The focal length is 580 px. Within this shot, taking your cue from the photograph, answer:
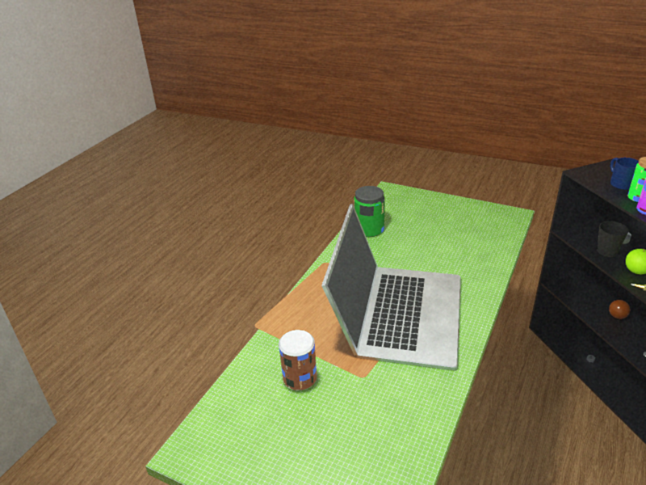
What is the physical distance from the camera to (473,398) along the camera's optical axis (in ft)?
6.94

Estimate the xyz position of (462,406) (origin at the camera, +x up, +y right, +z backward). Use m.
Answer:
(-0.332, 0.281, -1.164)

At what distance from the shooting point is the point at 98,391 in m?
2.22

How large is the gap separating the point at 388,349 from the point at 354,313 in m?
0.11

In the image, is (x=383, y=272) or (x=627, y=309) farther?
(x=627, y=309)

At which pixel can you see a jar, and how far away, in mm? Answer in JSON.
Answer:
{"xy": [370, 209], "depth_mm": 1619}

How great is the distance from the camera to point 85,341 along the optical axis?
2.45 m

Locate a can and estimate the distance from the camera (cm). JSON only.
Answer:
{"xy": [298, 360], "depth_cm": 116.0}

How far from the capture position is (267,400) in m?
1.20

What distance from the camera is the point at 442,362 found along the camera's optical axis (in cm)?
124.7

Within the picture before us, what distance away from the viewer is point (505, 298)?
256.6 cm

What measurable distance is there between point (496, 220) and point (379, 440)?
2.834 ft

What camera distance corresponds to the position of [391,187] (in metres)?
1.92

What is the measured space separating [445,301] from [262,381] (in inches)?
19.16

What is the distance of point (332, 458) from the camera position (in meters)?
1.08

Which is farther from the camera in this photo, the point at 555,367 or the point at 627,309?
the point at 555,367

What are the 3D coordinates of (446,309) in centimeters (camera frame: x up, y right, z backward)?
(-16.1, 29.9, -138.8)

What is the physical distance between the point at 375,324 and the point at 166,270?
1.74 metres

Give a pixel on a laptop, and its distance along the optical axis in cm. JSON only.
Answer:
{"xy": [392, 305], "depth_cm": 140.7}

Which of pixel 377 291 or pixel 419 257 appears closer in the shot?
pixel 377 291
